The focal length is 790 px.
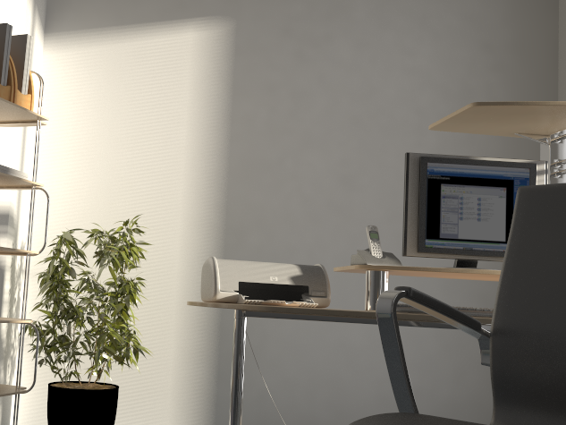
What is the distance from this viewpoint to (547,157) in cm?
325

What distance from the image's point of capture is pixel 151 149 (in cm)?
431

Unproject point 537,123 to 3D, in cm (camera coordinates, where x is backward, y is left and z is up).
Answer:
(-305, -95, 33)

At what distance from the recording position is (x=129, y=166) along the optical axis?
14.0 feet

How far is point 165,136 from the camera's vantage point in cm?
433

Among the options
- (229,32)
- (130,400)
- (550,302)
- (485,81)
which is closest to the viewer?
(550,302)

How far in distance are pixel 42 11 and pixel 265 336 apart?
2111 millimetres

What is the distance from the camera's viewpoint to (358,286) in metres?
4.48

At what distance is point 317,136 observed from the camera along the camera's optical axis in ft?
14.8

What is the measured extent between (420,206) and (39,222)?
2.19 meters

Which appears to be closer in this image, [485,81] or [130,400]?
[130,400]

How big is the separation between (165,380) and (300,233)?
1.09 metres

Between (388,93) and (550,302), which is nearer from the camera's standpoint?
(550,302)

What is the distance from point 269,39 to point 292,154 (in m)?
0.67

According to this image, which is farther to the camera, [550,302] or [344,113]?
[344,113]

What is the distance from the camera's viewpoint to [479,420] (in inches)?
179

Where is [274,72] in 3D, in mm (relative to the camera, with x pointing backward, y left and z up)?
(-4501, 52, 789)

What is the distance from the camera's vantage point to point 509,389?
5.79 feet

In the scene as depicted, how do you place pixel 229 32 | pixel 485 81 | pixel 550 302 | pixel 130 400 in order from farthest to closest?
pixel 485 81 > pixel 229 32 > pixel 130 400 > pixel 550 302

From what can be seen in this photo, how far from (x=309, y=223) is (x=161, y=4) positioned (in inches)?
58.4

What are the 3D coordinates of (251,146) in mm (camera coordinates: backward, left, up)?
(-4430, 176, 369)

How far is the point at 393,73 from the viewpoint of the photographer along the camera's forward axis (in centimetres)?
465

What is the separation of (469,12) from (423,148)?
2.86 ft
